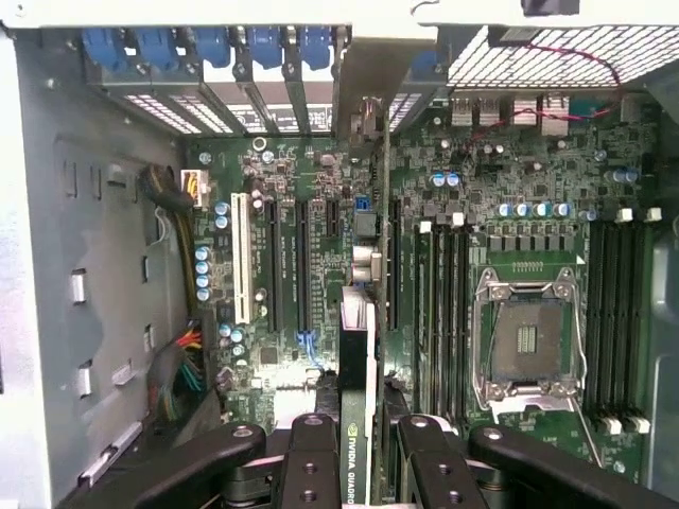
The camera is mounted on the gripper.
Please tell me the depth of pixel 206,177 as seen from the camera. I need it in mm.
277 mm
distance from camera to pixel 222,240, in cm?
28.1 cm
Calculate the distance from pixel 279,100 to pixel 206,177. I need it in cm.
9.8 cm
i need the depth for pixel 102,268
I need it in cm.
18.5 cm
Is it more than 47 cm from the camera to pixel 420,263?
no
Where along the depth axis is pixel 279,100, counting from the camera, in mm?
202 mm
